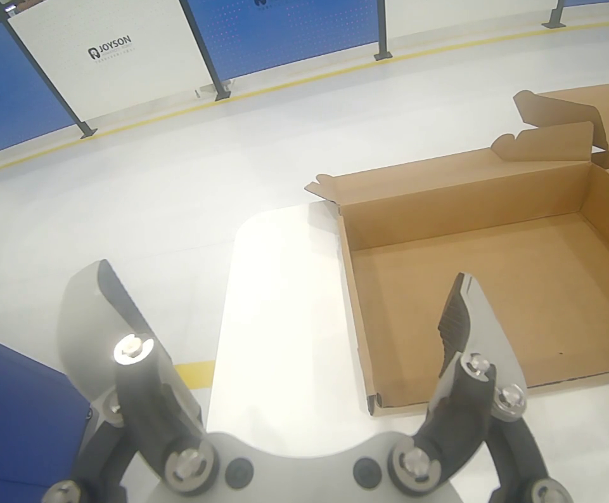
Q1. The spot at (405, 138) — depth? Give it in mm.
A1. 1855 mm

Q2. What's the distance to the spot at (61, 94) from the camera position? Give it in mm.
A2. 2967 mm

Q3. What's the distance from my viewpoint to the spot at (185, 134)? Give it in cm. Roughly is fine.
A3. 264 cm

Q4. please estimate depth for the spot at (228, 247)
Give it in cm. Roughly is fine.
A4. 160 cm

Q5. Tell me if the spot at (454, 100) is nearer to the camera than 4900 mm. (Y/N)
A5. Y

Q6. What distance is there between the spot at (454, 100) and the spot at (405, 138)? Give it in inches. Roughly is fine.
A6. 21 in

